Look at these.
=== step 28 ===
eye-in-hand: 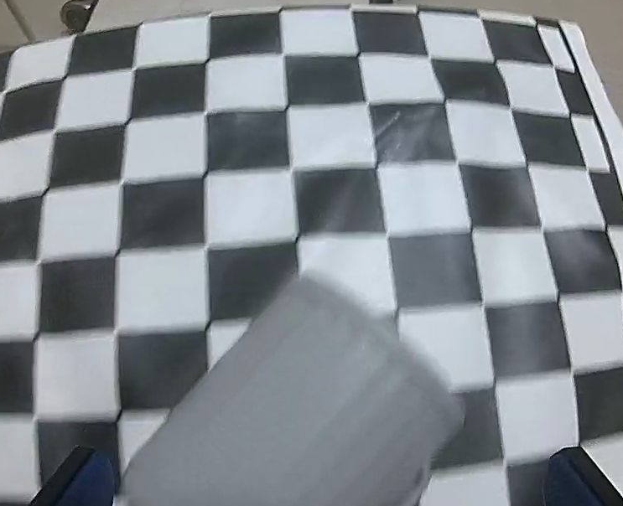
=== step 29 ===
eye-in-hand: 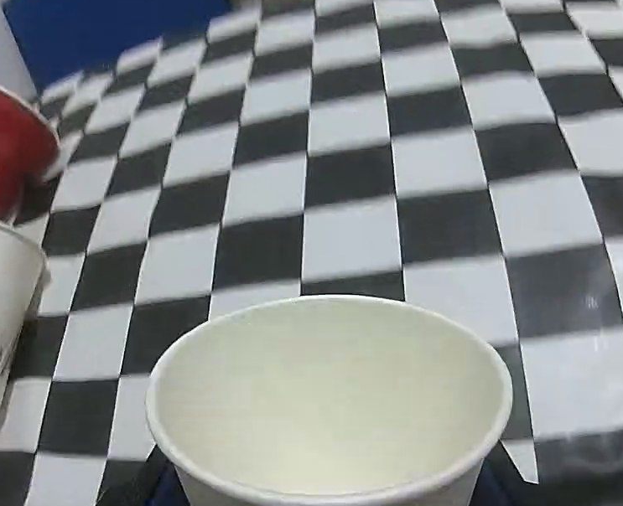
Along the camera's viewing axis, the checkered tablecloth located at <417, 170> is 9.2 inches out.
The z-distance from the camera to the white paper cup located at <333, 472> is 4.2 inches.
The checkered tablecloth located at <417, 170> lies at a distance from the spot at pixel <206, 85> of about 6.6 inches.
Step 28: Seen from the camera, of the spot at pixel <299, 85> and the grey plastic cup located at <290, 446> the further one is the spot at pixel <299, 85>.
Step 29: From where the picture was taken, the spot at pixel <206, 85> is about 12.9 inches away.
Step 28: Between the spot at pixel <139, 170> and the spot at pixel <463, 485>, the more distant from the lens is the spot at pixel <139, 170>.
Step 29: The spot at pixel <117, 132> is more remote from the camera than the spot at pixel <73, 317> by 3.4 inches.
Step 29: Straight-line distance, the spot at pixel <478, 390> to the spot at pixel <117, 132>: 12.1 inches.
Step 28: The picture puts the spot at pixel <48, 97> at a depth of 10.7 inches.
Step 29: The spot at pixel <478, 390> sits 3.7 inches from the camera.
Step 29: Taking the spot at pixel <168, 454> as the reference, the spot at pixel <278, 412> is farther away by 1.3 inches.
